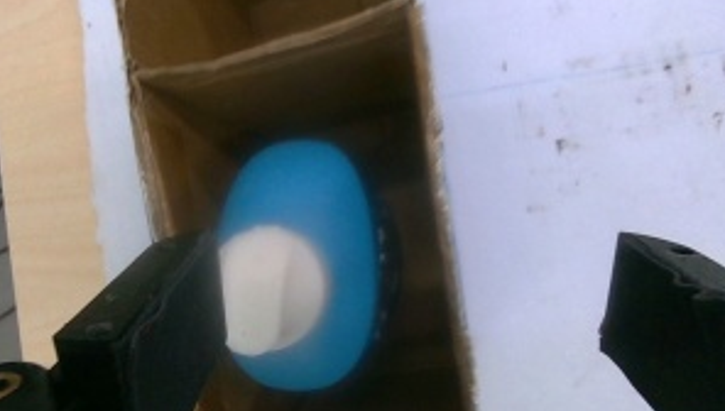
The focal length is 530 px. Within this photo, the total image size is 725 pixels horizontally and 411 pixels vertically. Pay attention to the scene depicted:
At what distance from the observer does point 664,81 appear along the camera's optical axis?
0.314 meters

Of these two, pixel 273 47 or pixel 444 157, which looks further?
pixel 444 157

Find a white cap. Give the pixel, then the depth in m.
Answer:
(270,287), 0.126 m

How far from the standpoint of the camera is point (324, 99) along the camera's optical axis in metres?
0.249

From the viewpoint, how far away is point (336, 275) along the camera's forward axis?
154 millimetres

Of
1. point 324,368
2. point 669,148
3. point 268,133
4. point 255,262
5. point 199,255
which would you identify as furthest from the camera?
point 669,148

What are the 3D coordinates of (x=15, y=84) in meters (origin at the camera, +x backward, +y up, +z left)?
(-0.385, 0.088, 0.253)

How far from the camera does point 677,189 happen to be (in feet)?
1.016

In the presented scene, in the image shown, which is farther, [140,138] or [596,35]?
[596,35]

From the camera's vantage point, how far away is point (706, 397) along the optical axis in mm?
72

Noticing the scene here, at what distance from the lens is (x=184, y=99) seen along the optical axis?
20.3 cm

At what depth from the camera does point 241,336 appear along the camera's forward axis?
123 millimetres

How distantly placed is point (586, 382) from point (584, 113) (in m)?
0.160

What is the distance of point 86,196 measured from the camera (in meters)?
0.374

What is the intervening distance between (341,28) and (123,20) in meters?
0.072

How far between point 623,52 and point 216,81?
0.806 feet

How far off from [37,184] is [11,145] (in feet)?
0.122

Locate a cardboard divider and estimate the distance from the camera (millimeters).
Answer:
(270, 67), 192 millimeters

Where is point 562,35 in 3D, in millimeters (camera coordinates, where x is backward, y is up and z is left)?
(-323, 102, -120)
